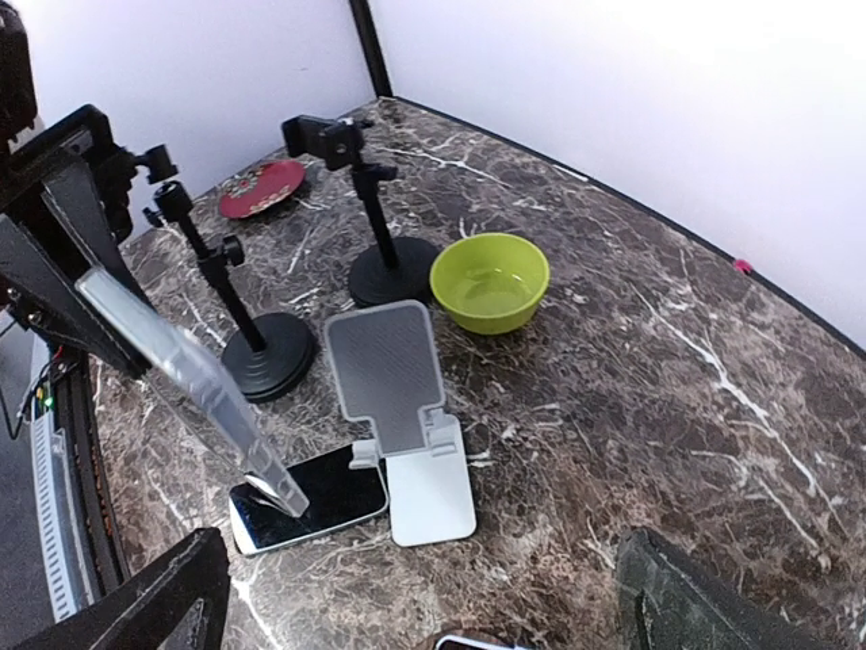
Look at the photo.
To bring the tool in line with the phone at 344,494, nudge it left.
The phone at 344,494 sits 367 mm from the camera.
The separation between the fingertips and the green bowl at 489,278 measures 407 mm.
